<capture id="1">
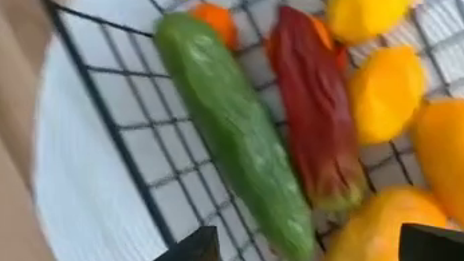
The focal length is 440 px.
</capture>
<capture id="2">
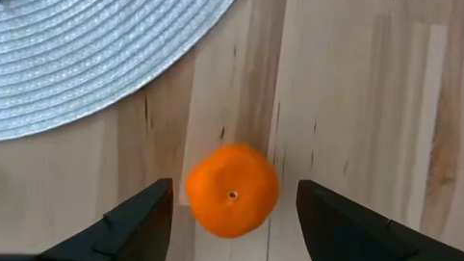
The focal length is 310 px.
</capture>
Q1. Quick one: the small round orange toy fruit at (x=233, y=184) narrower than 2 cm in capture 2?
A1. no

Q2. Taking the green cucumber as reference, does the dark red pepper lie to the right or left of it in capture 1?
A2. right

